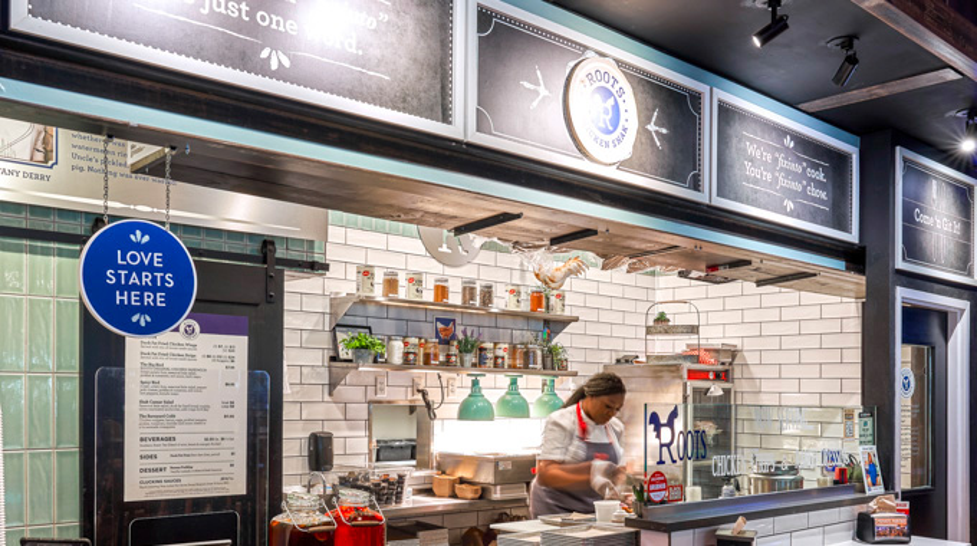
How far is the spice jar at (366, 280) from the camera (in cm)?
676.6
